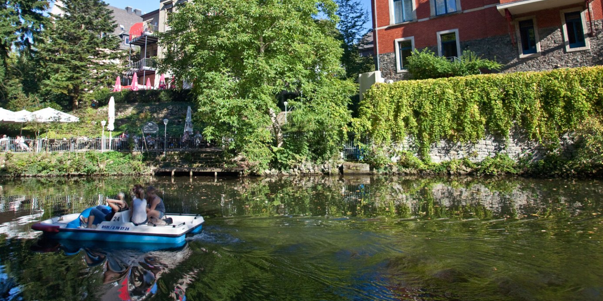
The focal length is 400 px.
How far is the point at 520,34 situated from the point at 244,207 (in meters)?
18.3

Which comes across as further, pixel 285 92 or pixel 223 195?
pixel 285 92

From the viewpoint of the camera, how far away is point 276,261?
6932 mm

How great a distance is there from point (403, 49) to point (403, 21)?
1.77 metres

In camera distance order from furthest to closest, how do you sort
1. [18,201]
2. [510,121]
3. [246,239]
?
1. [510,121]
2. [18,201]
3. [246,239]

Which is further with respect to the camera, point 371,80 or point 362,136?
point 371,80

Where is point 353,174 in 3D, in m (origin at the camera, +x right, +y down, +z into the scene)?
(2.72, 1.27, 21.23)

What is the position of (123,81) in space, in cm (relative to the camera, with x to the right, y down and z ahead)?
(-1852, -718, 4155)

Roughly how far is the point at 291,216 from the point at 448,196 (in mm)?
5467

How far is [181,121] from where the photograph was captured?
104ft

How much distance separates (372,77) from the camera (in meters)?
25.7

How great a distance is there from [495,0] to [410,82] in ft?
24.0

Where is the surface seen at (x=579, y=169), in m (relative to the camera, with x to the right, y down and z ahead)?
(10.98, 0.73, 16.00)

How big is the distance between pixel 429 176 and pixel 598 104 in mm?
7302

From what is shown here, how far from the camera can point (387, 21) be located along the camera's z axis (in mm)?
25456

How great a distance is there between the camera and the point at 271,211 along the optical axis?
11312 mm

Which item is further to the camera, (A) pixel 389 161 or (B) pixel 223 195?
(A) pixel 389 161

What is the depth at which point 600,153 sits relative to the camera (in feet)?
50.2

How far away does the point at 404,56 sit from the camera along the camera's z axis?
25.0 metres

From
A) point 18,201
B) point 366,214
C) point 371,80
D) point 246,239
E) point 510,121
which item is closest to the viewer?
point 246,239

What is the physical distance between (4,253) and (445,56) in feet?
74.5

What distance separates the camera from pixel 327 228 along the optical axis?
9.03m

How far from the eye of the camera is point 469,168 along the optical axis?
1899 centimetres
